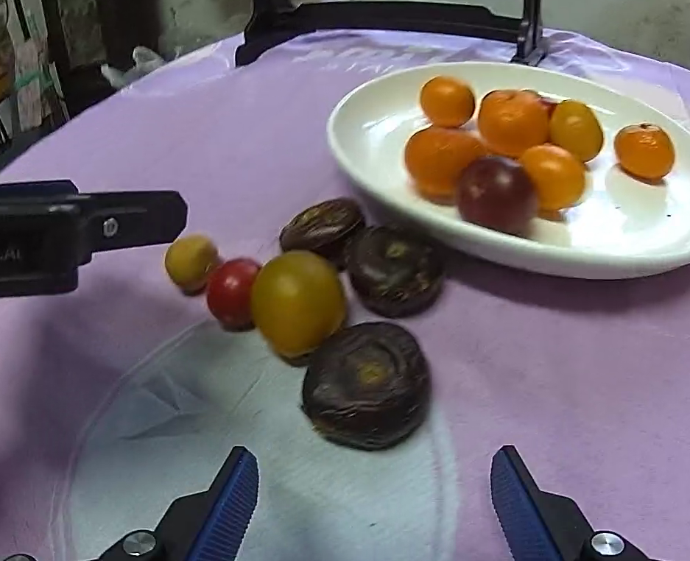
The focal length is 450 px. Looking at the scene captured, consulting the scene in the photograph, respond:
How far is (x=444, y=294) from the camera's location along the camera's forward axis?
199mm

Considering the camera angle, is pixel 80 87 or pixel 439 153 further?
pixel 80 87

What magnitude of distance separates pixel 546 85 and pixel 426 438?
1.022ft

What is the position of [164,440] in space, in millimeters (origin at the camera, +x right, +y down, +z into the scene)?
(-72, 61, 160)

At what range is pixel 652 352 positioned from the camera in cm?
16.1

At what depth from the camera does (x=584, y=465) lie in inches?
5.18

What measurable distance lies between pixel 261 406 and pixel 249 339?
0.116 ft

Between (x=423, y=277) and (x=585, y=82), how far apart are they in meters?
0.266

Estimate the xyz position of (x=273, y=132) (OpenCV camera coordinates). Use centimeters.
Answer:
(-5.6, -11.7, 34.0)

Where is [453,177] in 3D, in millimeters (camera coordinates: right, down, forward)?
(53, -53, 219)

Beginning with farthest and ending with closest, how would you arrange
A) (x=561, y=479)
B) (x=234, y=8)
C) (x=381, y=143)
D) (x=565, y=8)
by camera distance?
(x=234, y=8)
(x=565, y=8)
(x=381, y=143)
(x=561, y=479)

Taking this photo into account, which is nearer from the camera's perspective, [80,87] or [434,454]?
[434,454]

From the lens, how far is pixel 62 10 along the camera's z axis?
4.239ft

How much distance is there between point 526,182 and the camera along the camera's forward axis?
0.617ft

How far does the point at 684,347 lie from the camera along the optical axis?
0.159 meters

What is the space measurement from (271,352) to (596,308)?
0.146 metres

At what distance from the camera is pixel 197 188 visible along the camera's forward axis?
293 millimetres

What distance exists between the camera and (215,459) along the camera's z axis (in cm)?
15.2

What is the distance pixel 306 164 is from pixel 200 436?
0.632 feet

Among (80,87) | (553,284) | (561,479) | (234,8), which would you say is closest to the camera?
(561,479)

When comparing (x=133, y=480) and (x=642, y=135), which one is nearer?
(x=133, y=480)

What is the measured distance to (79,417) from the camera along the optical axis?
172mm

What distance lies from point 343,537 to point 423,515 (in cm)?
2.7
